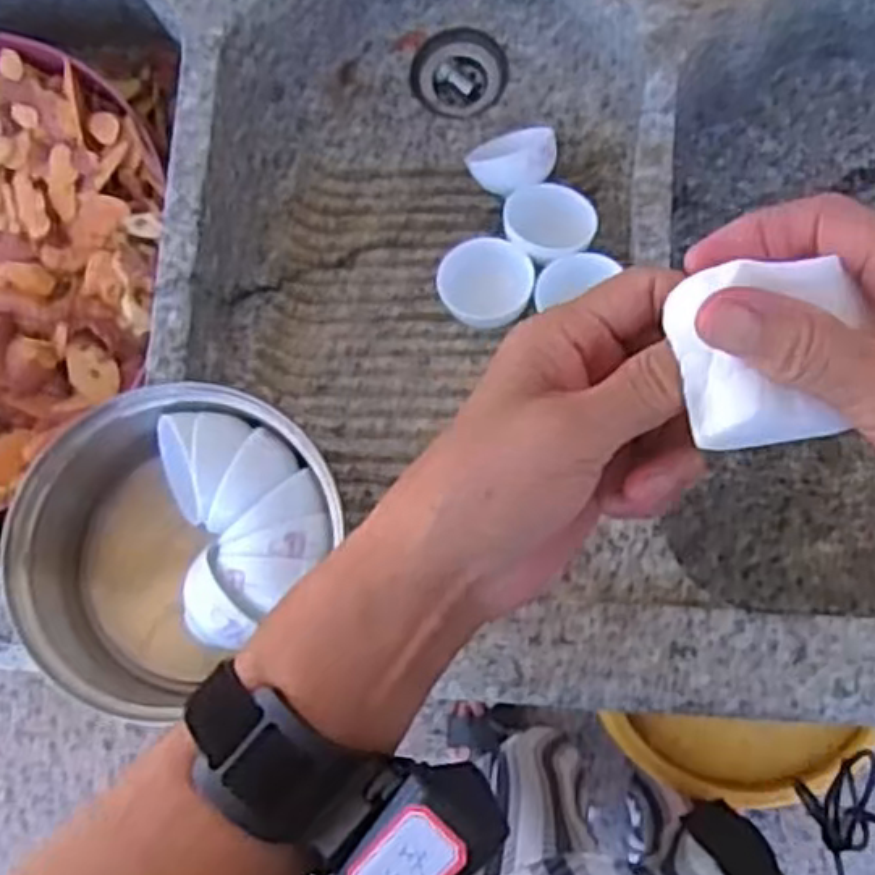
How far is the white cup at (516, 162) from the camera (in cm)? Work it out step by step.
Endpoints: (468, 174), (556, 138)
Real span ≈ 6.5 cm
Span in pixels = √((556 − 468)² + (174 − 138)²) = 95 px
Focal length ≈ 1040 px
Distance = focal length × real span ÷ span in pixels = 1040 × 6.5 ÷ 95 = 71.2 cm
